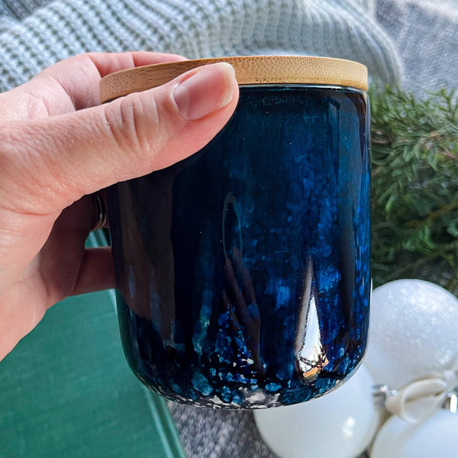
### Which of the round white ornament at pixel (323,422) and the wooden lid at pixel (242,72) is at the front, depth-wise?
[A] the wooden lid
[B] the round white ornament
[A]

### Of the ceramic candle vessel at pixel (250,240) and the spot at pixel (417,304), which sits deeper in the scene?
[A] the ceramic candle vessel at pixel (250,240)
[B] the spot at pixel (417,304)
[B]

### What's the distance from my viewpoint to the spot at pixel (152,253)?
[A] 244 mm
[B] 116 mm
[A]

### Give the 3D distance separating the round white ornament at pixel (323,422) and the wooden lid at pixel (242,72).
[A] 180 mm
[B] 384 mm
[C] 84 mm
[D] 40 mm
[A]

### Which of the spot at pixel (192,184) and the spot at pixel (439,220) is the camera farther from?
[A] the spot at pixel (439,220)
[B] the spot at pixel (192,184)
[A]

